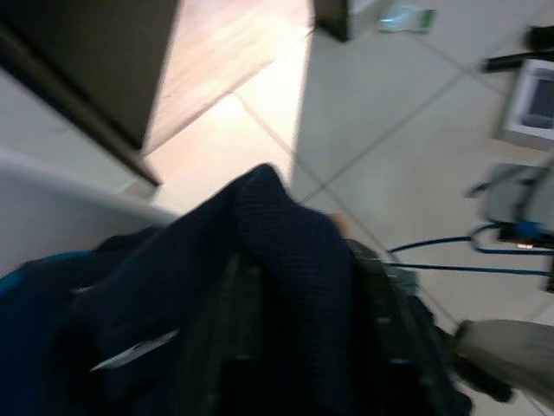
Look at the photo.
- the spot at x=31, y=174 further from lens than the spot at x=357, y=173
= No.
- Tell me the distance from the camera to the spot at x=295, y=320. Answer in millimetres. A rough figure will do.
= 76
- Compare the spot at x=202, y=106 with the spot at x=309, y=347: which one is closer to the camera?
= spot at x=309, y=347
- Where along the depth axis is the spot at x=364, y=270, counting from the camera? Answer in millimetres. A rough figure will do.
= 80
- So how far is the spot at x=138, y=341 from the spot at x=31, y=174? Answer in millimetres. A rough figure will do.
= 247
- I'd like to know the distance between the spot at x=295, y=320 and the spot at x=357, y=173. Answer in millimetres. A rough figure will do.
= 968
